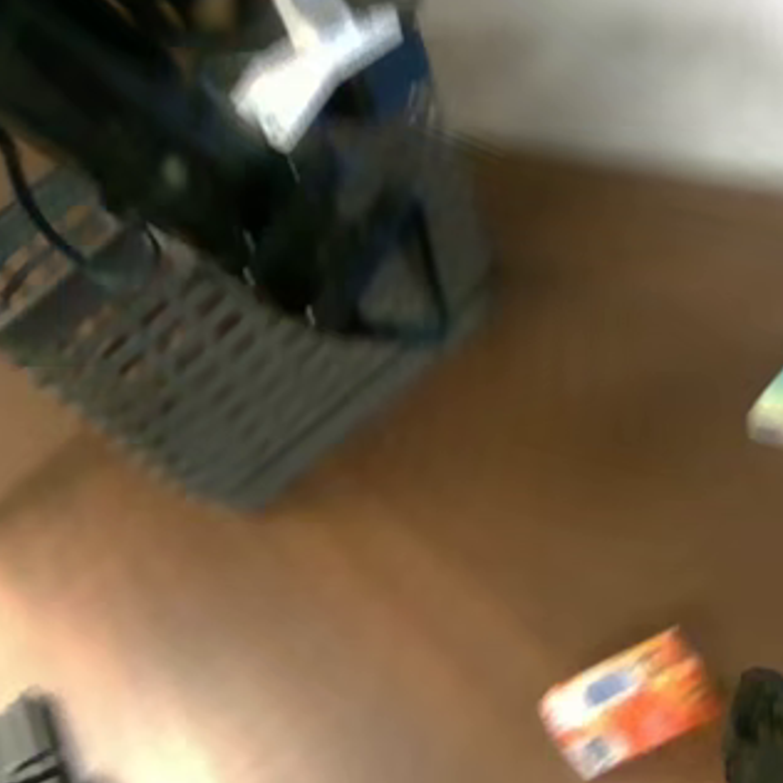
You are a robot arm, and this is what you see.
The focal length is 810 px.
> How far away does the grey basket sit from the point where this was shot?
63.8 cm
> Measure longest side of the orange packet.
8.0 cm
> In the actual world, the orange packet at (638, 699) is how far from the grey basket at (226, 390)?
37.5 cm
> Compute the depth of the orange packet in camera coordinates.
39.1 cm
